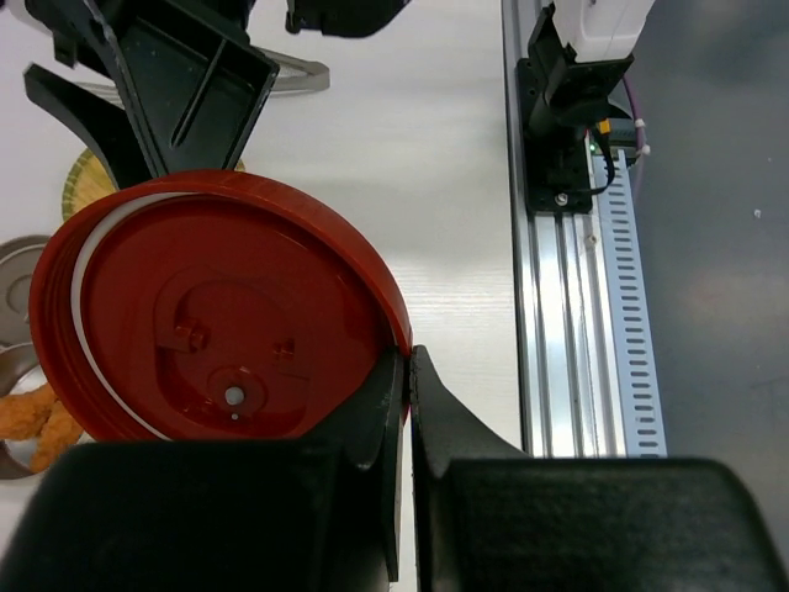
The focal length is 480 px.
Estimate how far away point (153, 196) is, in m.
0.130
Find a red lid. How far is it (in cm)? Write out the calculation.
Location: (237, 307)
Endpoints: (30, 307), (402, 301)
Size in pixels = √((402 − 30)² + (307 − 301)²) = 372 px
Real size ≈ 11.2 cm
Distance from the camera = focal length × real size / size in pixels = 480 × 11.2 / 372 = 14.5 cm
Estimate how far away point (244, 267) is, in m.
0.138
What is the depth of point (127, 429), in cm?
16.6
